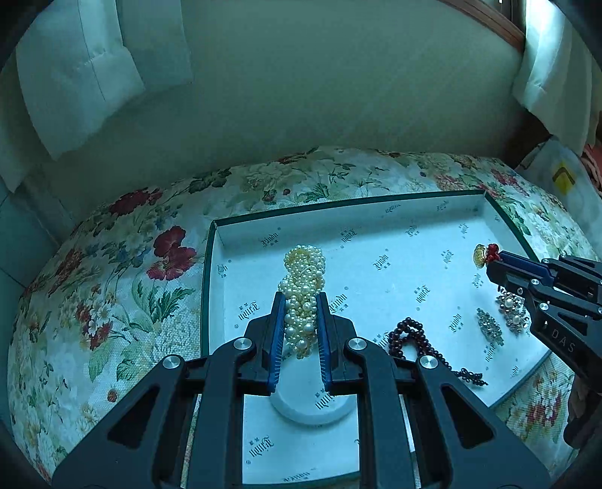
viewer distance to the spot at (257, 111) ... 35.0 centimeters
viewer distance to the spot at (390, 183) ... 29.2 centimeters
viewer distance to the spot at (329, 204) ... 21.2 centimeters
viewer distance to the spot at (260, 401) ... 13.4 centimeters
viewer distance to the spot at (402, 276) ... 19.6 centimeters
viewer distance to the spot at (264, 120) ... 36.4 centimeters
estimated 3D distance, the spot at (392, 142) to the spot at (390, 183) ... 22.2 centimeters
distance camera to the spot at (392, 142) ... 44.6 centimeters
